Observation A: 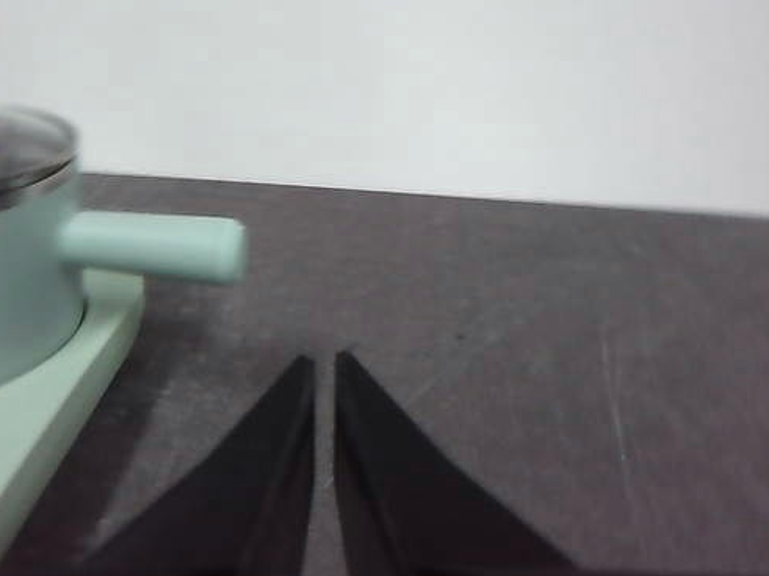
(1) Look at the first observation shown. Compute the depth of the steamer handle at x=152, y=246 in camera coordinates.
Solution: 12.5 inches
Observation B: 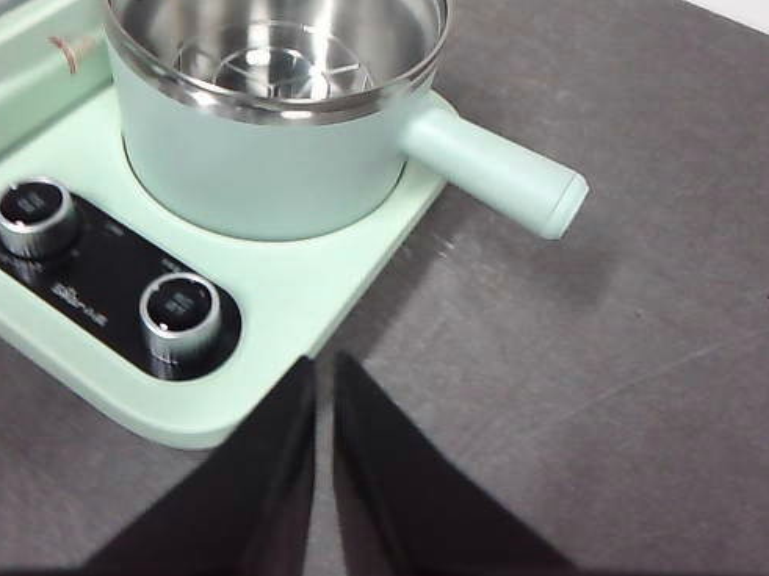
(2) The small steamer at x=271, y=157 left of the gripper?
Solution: yes
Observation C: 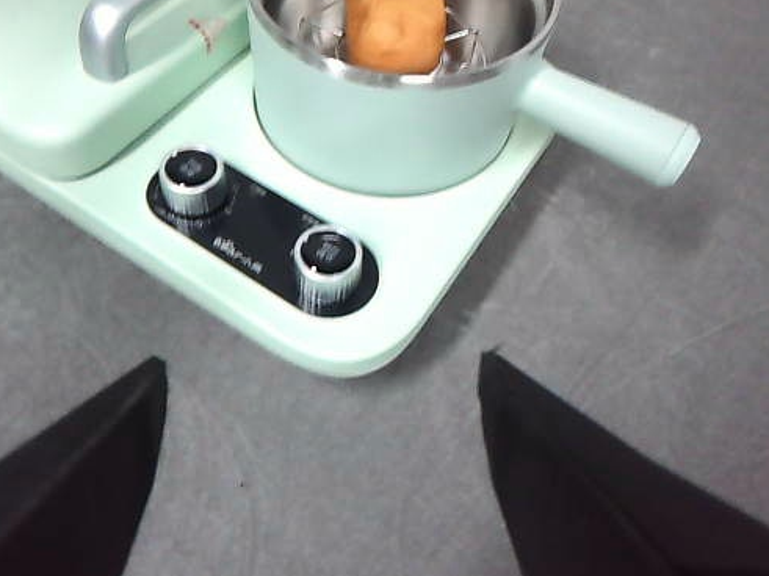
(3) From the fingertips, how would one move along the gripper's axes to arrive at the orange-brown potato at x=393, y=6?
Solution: 1.4 inches to the right, 1.5 inches up and 10.0 inches forward
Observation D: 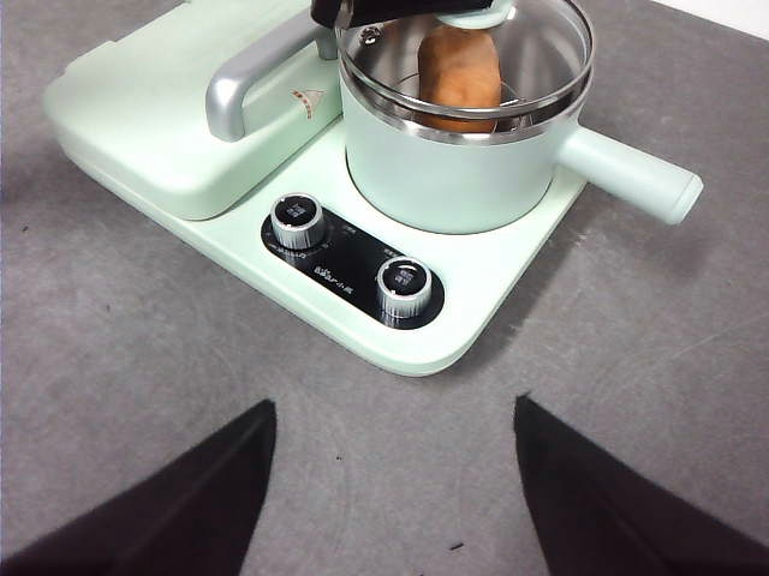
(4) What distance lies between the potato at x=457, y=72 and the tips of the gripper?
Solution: 10.4 inches
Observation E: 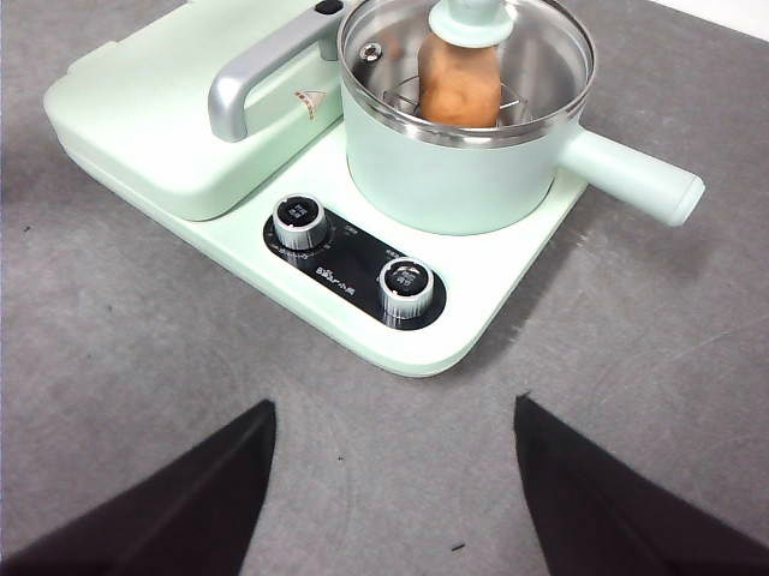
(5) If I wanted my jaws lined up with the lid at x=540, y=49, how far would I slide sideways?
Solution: 3.8 inches to the right
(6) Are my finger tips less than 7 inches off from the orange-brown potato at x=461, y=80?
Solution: no
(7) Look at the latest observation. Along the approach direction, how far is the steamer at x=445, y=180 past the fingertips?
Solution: 8.7 inches
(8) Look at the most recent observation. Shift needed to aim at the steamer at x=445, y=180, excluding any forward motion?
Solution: 1.2 inches to the right and 0.6 inches up
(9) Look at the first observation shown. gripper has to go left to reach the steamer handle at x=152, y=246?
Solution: yes
